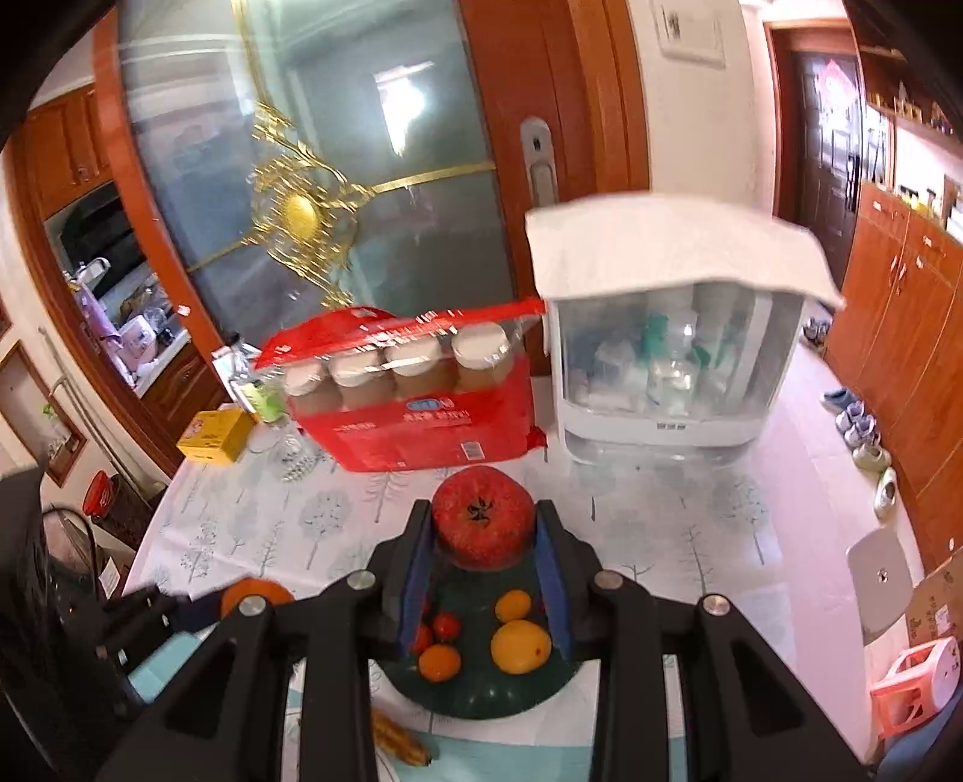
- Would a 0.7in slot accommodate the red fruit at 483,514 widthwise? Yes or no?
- no
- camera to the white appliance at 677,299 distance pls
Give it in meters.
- 0.284m
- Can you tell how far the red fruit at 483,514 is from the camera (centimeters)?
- 10.8cm
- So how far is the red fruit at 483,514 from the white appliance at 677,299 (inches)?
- 11.0in
